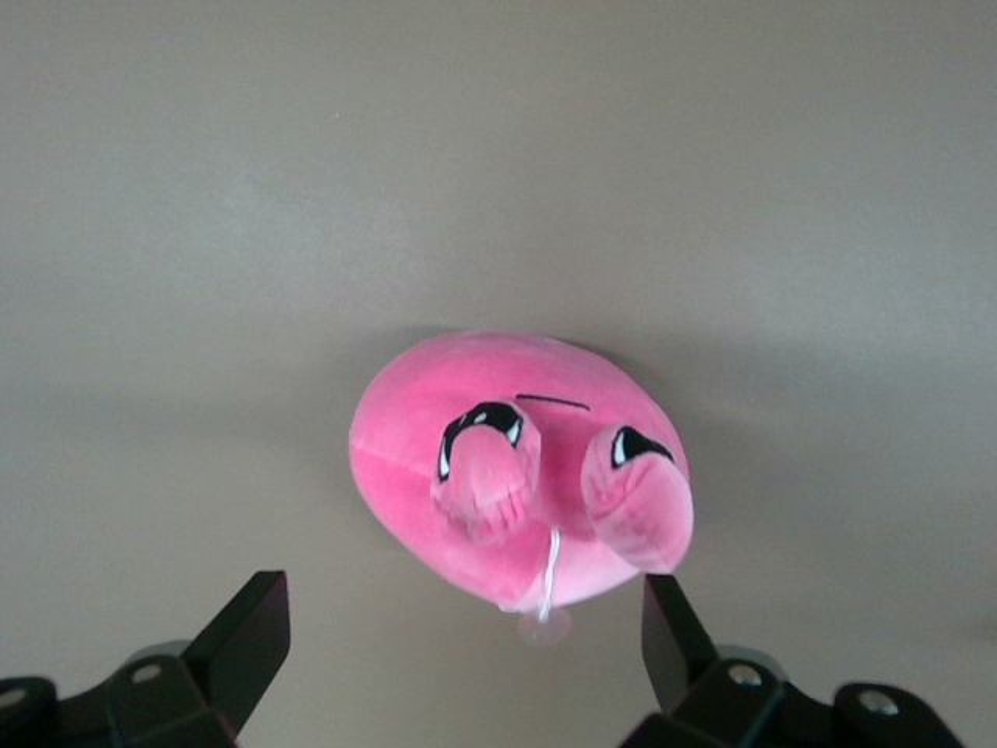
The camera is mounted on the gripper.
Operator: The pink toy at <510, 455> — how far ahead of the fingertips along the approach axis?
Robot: around 6.7 centimetres
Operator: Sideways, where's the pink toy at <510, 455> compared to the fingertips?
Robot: 1.3 centimetres right
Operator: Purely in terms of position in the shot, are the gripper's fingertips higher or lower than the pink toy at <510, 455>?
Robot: lower
